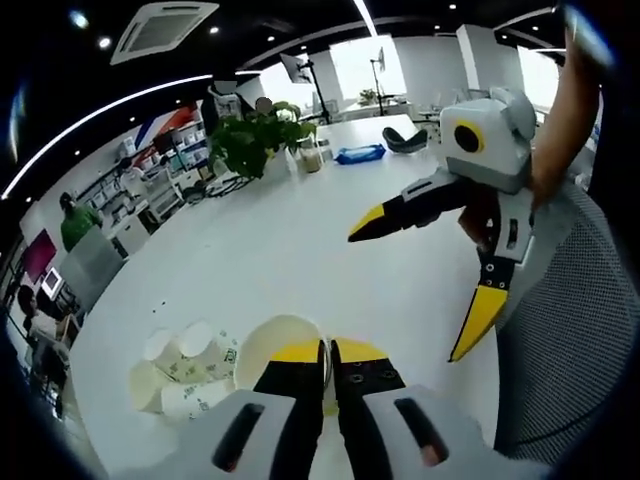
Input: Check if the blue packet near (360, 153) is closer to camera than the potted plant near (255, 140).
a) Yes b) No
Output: b
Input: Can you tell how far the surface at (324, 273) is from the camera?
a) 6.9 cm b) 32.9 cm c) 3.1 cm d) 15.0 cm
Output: b
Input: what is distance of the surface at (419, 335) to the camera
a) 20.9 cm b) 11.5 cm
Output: a
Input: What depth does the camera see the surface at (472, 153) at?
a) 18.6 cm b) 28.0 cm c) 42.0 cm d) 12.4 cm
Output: d
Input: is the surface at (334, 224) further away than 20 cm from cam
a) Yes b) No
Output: a
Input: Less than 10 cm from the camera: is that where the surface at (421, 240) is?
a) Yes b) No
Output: b
